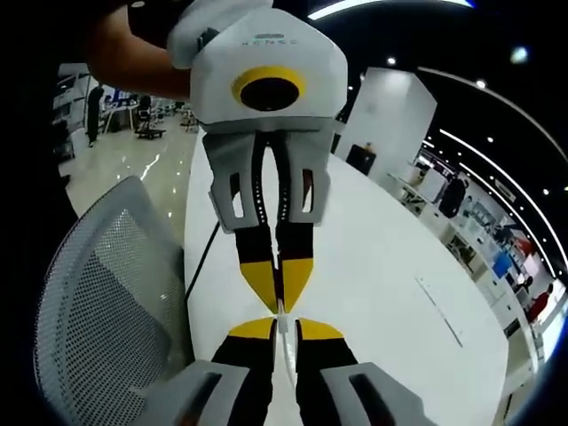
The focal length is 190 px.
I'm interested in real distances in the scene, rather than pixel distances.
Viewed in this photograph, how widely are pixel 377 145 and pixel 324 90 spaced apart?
9.023 ft

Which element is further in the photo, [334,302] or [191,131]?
[191,131]

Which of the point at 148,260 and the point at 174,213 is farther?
the point at 174,213

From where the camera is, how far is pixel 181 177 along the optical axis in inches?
89.19

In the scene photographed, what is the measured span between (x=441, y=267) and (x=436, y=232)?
57.08 inches

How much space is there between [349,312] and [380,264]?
21.8 centimetres

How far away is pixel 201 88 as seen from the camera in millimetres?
63

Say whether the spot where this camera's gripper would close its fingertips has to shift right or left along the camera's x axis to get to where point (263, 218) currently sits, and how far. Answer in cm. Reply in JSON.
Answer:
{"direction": "left", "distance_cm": 2.5}

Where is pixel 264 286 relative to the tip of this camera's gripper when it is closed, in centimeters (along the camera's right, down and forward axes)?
(-2.6, -1.4, 0.2)

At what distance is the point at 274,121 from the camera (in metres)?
0.089

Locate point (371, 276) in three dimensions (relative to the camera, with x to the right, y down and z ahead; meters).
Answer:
(0.210, 0.116, 0.408)

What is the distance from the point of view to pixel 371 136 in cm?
223.8

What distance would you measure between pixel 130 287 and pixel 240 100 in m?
0.254

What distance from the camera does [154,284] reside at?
226mm

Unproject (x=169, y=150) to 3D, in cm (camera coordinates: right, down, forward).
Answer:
(-226.8, -153.3, 293.3)

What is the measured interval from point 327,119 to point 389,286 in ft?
1.442

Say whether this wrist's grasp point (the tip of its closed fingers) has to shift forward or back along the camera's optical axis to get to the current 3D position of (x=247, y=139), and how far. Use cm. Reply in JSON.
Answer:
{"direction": "back", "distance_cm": 2.1}

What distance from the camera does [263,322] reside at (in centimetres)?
9.5

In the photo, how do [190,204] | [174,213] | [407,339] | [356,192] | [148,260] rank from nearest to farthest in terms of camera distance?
[148,260]
[407,339]
[190,204]
[356,192]
[174,213]

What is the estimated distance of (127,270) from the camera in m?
0.182

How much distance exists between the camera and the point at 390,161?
87.34 inches

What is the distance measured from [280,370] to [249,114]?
0.271 m

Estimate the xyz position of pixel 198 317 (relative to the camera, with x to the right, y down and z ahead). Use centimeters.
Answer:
(-12.1, 12.5, 22.2)

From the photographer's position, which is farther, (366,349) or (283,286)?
(366,349)

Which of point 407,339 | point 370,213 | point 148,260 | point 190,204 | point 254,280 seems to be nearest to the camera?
point 254,280

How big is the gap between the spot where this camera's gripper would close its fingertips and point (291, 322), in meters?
0.163

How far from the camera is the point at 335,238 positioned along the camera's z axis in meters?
0.491
